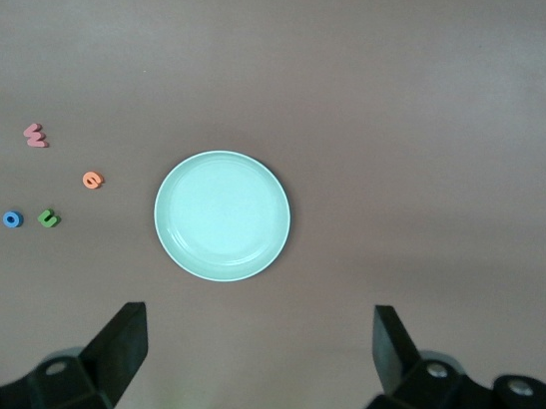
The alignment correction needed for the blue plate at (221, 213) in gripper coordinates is 9 centimeters left and 5 centimeters down.
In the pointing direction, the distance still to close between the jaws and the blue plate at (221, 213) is 42 centimeters.
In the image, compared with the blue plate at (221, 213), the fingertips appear lower.
